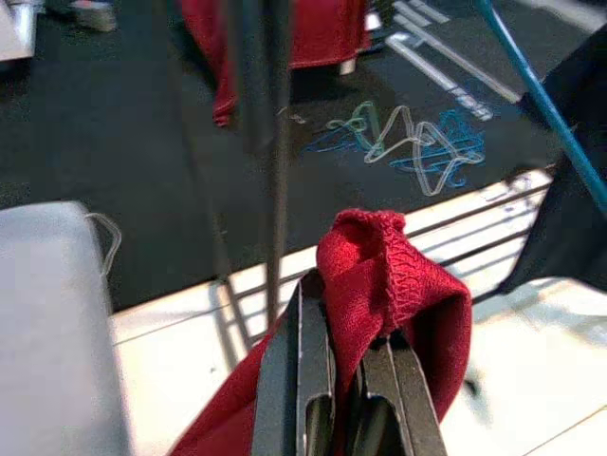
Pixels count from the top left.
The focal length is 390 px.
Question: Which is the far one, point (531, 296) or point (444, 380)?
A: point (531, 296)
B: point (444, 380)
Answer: A: point (531, 296)

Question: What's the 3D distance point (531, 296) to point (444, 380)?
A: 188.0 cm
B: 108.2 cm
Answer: B: 108.2 cm

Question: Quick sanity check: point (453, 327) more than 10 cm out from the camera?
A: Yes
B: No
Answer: B: No

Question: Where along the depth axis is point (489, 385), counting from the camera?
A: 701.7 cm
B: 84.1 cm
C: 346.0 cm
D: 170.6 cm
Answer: B: 84.1 cm

